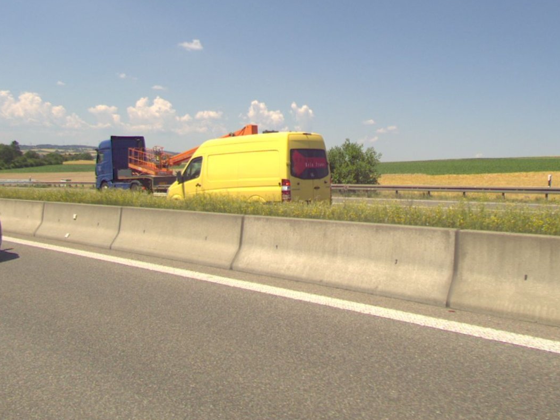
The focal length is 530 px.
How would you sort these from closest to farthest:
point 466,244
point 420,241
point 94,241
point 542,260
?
1. point 542,260
2. point 466,244
3. point 420,241
4. point 94,241

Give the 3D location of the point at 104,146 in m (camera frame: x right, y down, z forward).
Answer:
(-11.44, -4.05, 35.04)

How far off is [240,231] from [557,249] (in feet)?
14.9

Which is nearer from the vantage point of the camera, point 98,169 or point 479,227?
point 479,227

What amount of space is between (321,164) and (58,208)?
6177mm

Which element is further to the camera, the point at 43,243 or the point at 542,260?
the point at 43,243

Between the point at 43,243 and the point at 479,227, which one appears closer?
the point at 479,227

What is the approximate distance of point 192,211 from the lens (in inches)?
402

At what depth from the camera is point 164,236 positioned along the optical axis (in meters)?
9.47

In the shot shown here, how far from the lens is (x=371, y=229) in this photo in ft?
21.5

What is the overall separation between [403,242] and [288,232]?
1842 millimetres

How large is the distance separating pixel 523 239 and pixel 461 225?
1.34m

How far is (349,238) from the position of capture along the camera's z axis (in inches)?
264

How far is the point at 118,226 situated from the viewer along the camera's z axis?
10.6 meters

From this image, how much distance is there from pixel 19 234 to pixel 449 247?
1118 cm

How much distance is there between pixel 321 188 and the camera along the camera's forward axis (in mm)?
12828

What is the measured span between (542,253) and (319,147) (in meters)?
8.15

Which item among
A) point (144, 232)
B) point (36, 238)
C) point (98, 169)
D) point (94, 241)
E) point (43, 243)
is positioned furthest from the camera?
point (98, 169)

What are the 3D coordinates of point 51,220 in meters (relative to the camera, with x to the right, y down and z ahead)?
(-5.31, 0.21, 12.62)

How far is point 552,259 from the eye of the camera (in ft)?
16.6

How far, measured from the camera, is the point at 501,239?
5430mm

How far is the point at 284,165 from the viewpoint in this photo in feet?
44.8

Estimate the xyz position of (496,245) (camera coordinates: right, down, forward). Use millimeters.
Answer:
(2243, 352, 5440)
